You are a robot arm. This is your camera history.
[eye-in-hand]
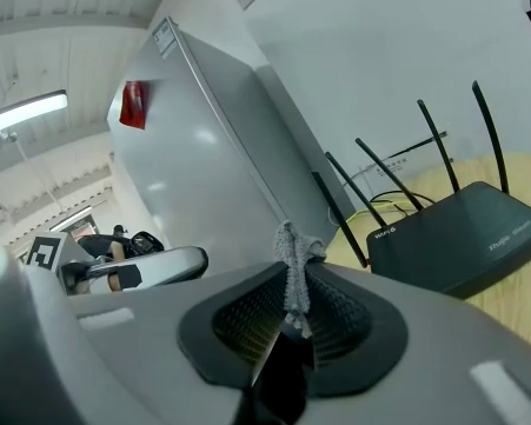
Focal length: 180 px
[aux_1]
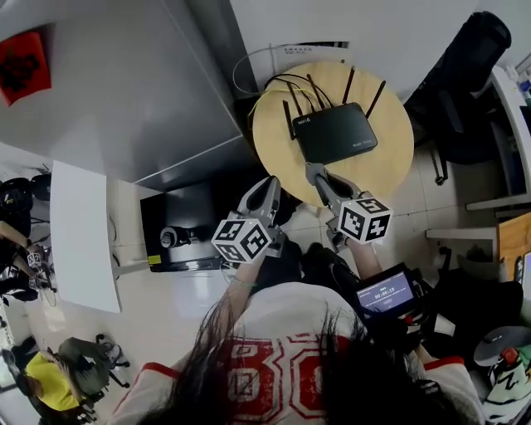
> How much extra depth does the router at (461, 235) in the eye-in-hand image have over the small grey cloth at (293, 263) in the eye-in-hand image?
roughly 4 cm
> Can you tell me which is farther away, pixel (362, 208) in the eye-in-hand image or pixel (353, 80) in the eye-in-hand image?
pixel (362, 208) in the eye-in-hand image
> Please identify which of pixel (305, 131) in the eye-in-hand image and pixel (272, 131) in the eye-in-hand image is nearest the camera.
pixel (272, 131) in the eye-in-hand image
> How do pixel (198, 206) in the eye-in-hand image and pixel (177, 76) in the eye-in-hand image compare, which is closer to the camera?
pixel (177, 76) in the eye-in-hand image
